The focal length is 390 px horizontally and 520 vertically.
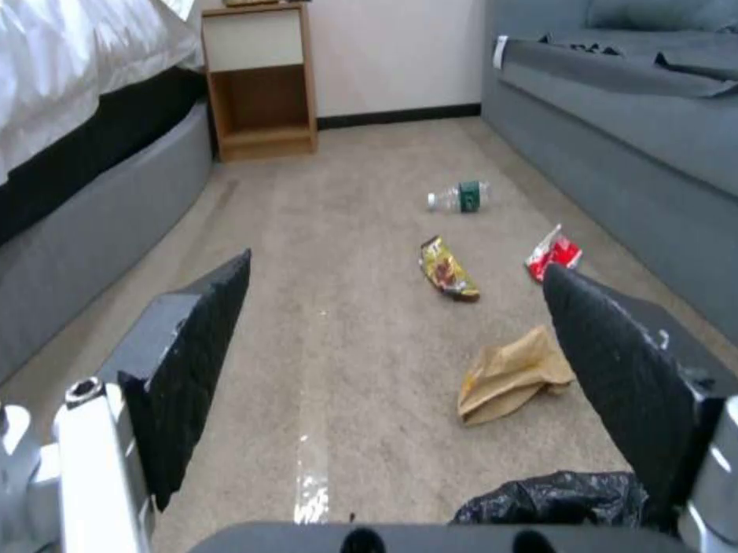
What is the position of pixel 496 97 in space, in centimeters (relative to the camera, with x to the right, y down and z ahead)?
(55.5, -58.4, 166.6)

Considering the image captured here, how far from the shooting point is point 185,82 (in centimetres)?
145.6

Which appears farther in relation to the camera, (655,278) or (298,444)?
(655,278)

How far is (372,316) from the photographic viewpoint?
2.613ft

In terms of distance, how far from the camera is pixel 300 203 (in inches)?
49.35

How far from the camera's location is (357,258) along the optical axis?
975 millimetres

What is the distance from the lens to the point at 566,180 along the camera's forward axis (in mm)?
1163

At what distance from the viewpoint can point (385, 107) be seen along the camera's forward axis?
1920mm

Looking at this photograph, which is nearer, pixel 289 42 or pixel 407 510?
pixel 407 510

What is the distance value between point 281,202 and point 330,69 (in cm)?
80.7

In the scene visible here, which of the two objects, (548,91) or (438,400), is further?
(548,91)

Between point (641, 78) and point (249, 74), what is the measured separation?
154.6cm

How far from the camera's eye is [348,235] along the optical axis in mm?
1073

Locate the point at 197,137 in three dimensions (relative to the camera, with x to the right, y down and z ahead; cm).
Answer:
(-60.9, -37.0, 135.6)

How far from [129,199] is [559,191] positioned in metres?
1.244

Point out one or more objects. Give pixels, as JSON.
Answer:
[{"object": "black bag", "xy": [560, 499]}]

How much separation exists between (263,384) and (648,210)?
0.843 metres

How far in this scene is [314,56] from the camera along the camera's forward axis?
1.814 meters
